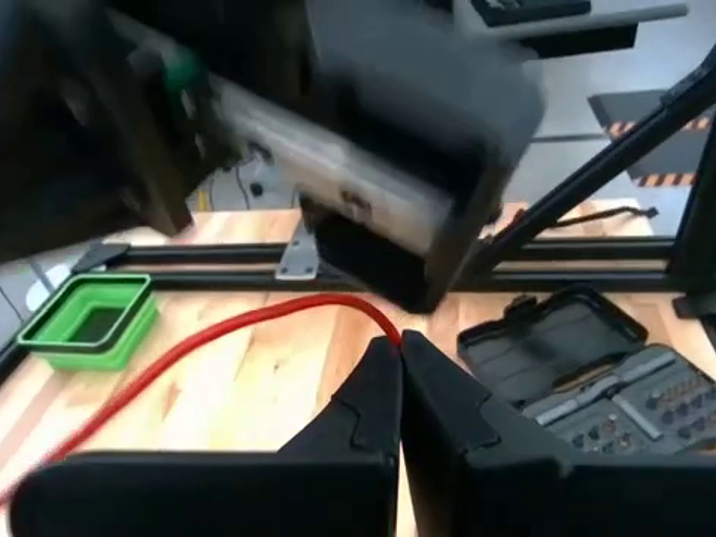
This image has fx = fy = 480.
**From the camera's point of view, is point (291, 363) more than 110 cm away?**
Nope.

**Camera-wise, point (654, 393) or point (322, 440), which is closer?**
point (322, 440)

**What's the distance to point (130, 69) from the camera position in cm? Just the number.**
7

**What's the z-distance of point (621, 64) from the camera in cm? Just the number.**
308

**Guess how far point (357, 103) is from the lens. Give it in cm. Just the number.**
6

